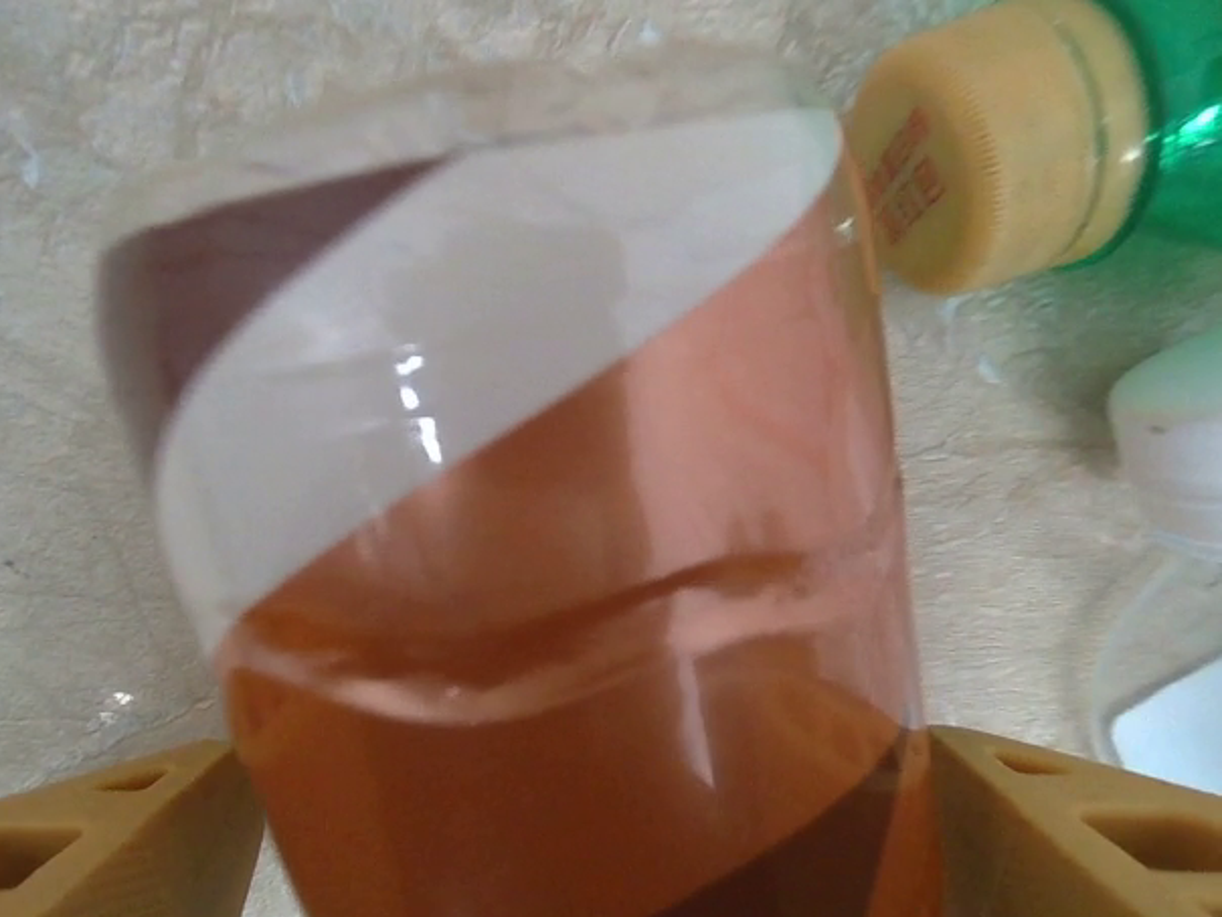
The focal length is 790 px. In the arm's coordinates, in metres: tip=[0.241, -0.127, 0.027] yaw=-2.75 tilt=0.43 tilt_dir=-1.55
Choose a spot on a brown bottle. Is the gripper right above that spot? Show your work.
Brown bottle: pixel (575, 608)
Where the gripper would land: (573, 768)
Offset right in the picture ≈ -0.004 m
Offset up in the picture ≈ 0.024 m
Picture right, in the arm's axes = (cos(yaw), sin(yaw)) = (cos(-2.75), sin(-2.75)) = (-0.924, -0.382)
Picture up, in the arm's axes = (-sin(yaw), cos(yaw)) = (0.382, -0.924)
Move = offset right × picture right + offset up × picture up = -0.004 × (-0.924, -0.382) + 0.024 × (0.382, -0.924) = (0.013, -0.021) m
Target = tip + move = (0.241, -0.127) + (0.013, -0.021) = (0.254, -0.148) m
Length of the move = √(0.013² + (-0.021)²) = 0.025 m
Lined up (within 0.02 m)? 0.025 ≥ 0.02, so no
